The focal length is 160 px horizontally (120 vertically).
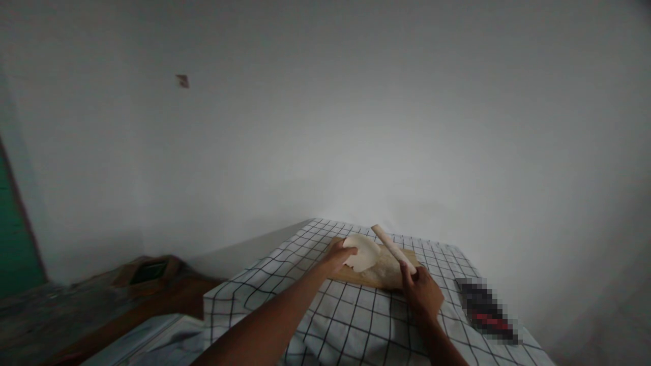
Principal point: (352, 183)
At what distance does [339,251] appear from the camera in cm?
43.7

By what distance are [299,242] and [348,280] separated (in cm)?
23.7

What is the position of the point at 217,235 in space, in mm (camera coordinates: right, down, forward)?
(-792, 401, 942)

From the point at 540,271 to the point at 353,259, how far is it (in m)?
0.635

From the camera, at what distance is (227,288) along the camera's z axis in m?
0.360

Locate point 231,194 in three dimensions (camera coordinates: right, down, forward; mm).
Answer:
(-646, 71, 858)

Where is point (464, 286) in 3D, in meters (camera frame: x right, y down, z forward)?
(0.298, 0.362, 0.429)

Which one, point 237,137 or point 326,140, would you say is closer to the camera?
point 326,140

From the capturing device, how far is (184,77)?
739mm

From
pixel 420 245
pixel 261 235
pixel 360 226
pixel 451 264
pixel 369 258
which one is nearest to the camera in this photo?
pixel 369 258

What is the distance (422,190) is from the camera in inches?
26.68

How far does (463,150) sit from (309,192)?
68.3cm

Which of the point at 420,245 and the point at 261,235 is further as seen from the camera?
the point at 261,235

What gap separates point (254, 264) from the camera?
44.2 centimetres

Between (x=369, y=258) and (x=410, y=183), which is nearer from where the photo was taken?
(x=369, y=258)

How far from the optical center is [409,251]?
584mm

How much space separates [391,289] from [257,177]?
2.607ft

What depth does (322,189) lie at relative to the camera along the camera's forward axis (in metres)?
0.739

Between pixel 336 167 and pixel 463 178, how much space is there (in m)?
0.522

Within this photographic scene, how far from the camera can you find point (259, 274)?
40.0cm

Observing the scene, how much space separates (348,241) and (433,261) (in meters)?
0.328

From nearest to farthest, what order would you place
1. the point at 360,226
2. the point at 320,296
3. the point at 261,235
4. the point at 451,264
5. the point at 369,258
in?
the point at 320,296 → the point at 369,258 → the point at 451,264 → the point at 360,226 → the point at 261,235

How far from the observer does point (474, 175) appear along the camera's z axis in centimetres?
63.2
